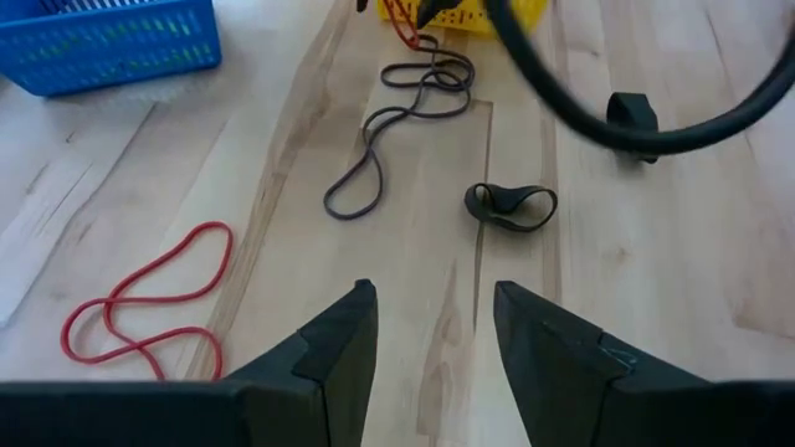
Q: Work out how much the end effector should move sideways and vertically to point at the yellow basket at (465, 20). (in centimeters) Count right and down as positive.
A: 4.0, -10.1
Q: Robot self-check: advance 10 centimetres in gripper direction; still short of the blue basket at (81, 45)?
A: yes
Q: Shift the hand to face the blue basket at (81, 45): how much over and up or down, in centimeters? Positive means right and down.
A: -21.0, -7.7
Q: How deep is the yellow basket at (465, 20) relative to the fingertips, in the gripper's pointing direction, in centimeters?
A: 25.7
